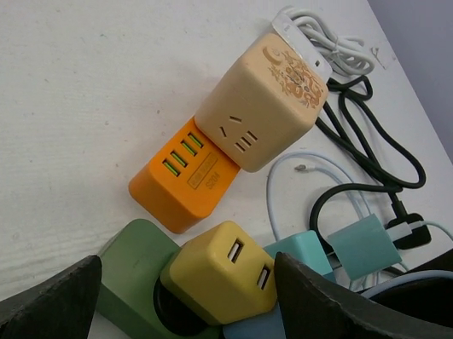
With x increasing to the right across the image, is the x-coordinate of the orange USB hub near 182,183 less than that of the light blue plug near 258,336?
Yes.
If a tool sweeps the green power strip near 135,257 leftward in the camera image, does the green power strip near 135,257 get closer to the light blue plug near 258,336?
No.
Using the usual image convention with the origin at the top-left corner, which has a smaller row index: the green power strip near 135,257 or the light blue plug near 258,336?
The green power strip.
